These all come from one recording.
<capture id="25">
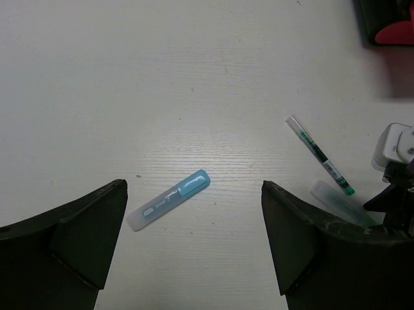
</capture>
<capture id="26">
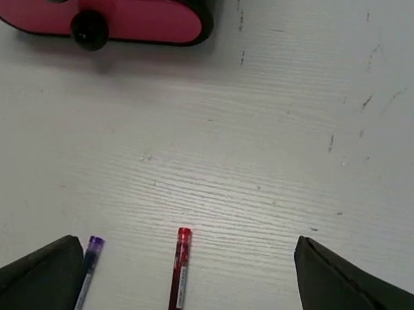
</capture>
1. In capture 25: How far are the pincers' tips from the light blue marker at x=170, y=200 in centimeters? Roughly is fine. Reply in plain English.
Distance from the fingertips to the light blue marker at x=170, y=200: 19 centimetres.
